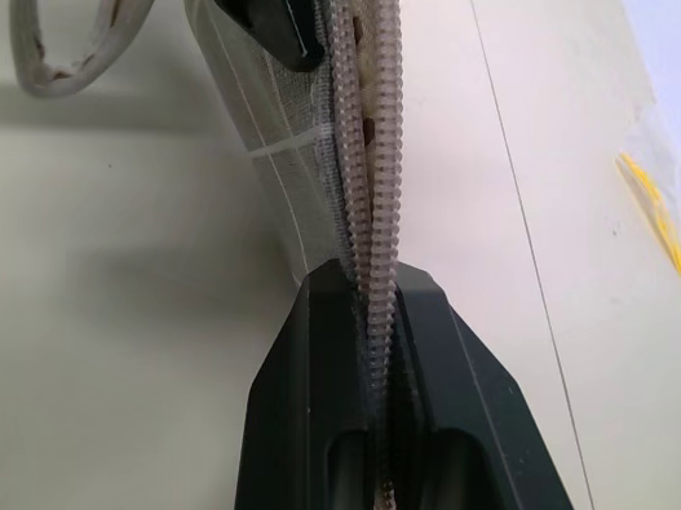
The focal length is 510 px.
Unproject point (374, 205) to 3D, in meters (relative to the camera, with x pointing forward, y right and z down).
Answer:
(0.070, 0.005, -0.007)

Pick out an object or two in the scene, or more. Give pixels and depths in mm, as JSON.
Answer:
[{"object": "zipper teeth", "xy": [367, 133], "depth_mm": 71}]

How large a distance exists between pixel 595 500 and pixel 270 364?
0.872 feet

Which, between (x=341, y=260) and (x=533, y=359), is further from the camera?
(x=533, y=359)

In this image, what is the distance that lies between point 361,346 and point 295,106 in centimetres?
4.2

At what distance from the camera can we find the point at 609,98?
49.8cm

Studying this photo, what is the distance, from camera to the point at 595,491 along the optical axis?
0.874ft

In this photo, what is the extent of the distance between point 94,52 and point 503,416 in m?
0.14

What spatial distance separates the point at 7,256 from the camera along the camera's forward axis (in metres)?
0.12

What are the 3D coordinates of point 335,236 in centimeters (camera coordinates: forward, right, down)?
(7.8, -0.1, -0.3)

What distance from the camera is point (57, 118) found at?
5.18 inches

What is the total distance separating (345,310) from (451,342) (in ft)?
0.05

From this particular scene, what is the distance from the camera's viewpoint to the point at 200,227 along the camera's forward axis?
149mm

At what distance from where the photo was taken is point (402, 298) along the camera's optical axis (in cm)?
7.0

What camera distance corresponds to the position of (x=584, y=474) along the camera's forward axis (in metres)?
0.27

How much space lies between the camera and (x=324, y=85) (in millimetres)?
75

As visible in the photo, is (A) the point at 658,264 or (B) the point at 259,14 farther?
(A) the point at 658,264

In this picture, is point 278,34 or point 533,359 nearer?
point 278,34
